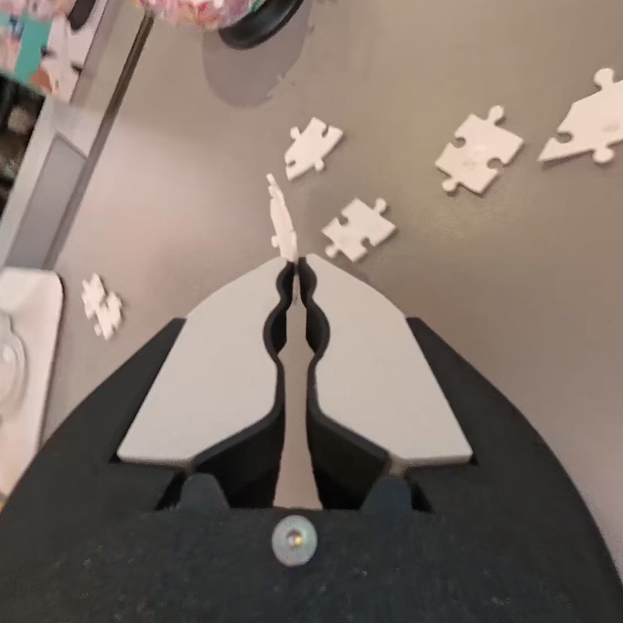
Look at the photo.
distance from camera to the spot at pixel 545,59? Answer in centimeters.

Depth: 15.0 cm.

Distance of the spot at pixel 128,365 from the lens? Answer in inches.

The camera is 3.2 in from the spot at pixel 128,365.

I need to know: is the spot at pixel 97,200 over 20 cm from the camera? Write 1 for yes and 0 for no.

1

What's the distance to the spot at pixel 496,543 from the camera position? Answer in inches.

I'd say 2.2 in.

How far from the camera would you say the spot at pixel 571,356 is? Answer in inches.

That's 5.6 in.

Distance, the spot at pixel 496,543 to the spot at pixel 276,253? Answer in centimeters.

That's roughly 18.3 cm.

